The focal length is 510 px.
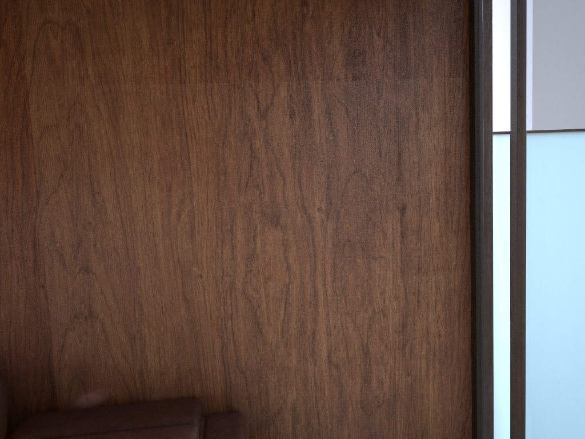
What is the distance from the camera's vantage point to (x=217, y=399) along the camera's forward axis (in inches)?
79.5

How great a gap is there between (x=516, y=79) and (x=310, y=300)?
110cm

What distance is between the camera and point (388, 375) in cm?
211

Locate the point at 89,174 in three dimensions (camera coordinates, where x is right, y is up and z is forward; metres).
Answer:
(-0.78, 0.18, 1.87)

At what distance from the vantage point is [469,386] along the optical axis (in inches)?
85.1

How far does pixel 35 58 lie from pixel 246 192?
2.91ft

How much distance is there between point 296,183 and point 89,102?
2.68 ft

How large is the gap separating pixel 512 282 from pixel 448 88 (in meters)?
0.80

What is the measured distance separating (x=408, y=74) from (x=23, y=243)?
159 centimetres

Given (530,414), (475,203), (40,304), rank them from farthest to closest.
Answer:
1. (475,203)
2. (40,304)
3. (530,414)

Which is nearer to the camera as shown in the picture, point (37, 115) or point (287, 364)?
point (37, 115)

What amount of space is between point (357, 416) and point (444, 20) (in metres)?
1.64

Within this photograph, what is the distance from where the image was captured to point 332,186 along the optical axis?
78.6 inches

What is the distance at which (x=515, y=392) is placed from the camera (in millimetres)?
1847

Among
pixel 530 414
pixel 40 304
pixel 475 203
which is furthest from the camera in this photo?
pixel 475 203

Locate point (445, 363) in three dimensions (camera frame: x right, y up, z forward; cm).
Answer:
(61, -59, 214)

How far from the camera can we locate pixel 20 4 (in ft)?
5.86

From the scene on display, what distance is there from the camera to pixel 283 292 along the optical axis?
201cm

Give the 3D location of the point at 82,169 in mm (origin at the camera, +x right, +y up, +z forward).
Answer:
(-804, 195, 1866)

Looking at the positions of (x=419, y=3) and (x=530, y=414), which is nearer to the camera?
(x=530, y=414)

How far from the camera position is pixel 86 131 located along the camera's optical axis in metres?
1.86

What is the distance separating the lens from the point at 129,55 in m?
1.85
